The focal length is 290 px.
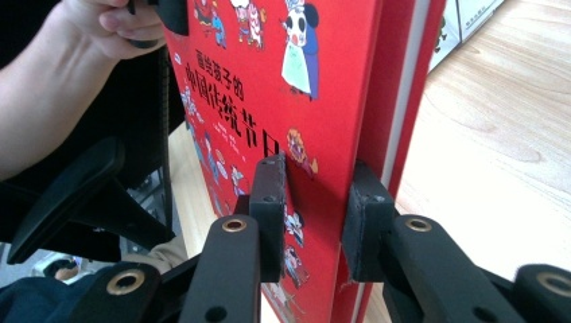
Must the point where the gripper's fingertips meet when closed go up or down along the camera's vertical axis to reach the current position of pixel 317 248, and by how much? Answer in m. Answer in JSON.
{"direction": "down", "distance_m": 0.026}

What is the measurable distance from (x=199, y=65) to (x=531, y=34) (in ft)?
1.024

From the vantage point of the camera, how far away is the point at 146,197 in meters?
1.570

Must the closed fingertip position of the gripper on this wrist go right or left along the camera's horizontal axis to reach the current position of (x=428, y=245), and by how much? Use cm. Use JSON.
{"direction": "right", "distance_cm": 2.3}

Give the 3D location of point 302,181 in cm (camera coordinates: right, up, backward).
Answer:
(0.6, -0.7, -9.7)

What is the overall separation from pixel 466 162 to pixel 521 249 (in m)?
0.079

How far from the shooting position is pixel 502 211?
0.739 ft

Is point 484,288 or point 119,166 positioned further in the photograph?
point 119,166

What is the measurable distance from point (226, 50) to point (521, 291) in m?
0.115

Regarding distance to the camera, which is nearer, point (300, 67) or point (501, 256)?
point (300, 67)

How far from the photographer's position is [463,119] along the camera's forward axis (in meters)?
0.275

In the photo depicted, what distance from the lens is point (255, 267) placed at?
2.30 inches

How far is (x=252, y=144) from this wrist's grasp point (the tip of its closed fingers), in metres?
0.042

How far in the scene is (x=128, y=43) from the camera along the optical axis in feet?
0.725

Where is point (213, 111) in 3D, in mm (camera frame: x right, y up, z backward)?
(-44, 31, -181)

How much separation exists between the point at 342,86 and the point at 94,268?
5.394ft

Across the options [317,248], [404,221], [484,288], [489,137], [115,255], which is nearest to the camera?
[484,288]

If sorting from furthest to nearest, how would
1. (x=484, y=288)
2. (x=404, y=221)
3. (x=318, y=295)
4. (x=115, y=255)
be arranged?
(x=115, y=255) > (x=318, y=295) > (x=404, y=221) > (x=484, y=288)

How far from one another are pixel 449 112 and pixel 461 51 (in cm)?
7.8

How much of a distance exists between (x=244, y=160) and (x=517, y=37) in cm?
30.2

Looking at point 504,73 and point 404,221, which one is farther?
point 504,73

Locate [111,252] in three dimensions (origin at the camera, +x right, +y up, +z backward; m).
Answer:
(-0.776, -0.408, -1.299)

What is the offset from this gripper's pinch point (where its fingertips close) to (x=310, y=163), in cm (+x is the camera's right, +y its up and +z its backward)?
(-0.1, 0.6, 2.3)

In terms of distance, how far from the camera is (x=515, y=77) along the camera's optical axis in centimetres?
26.8

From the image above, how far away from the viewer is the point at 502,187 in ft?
0.763

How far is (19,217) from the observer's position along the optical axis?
518mm

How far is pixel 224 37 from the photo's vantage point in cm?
11.3
